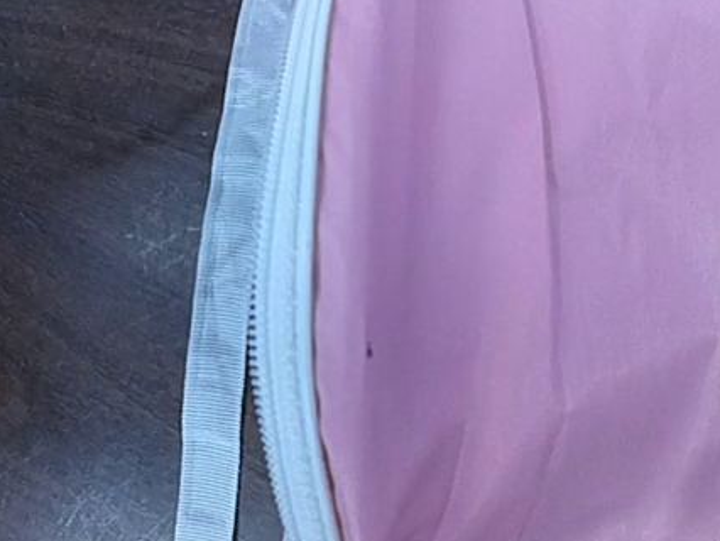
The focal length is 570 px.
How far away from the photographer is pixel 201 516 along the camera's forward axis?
16.5 cm

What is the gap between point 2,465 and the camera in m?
0.176

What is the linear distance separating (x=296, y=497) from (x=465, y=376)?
0.250 ft

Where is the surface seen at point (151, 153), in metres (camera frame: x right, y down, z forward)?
(-0.073, -0.042, 0.189)

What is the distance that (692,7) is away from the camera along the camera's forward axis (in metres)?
0.169

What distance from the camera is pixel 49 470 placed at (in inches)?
6.83

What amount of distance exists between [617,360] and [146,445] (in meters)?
0.150

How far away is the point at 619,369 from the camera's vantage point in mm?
157

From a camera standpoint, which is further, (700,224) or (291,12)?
(291,12)

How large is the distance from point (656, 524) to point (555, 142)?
123mm

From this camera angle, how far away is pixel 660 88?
16.7 centimetres

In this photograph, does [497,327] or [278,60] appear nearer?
[497,327]

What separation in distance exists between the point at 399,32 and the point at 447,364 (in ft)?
0.341

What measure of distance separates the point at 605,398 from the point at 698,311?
0.134 feet

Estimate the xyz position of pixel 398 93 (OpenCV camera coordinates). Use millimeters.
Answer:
(12, -54, 169)

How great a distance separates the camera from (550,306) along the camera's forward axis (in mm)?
163

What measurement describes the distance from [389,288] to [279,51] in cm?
9.3

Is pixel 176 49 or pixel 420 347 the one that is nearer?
pixel 420 347

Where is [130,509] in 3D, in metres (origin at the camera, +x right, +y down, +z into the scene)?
(-0.076, 0.078, 0.168)

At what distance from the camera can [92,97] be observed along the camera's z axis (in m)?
0.197

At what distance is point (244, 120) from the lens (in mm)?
186
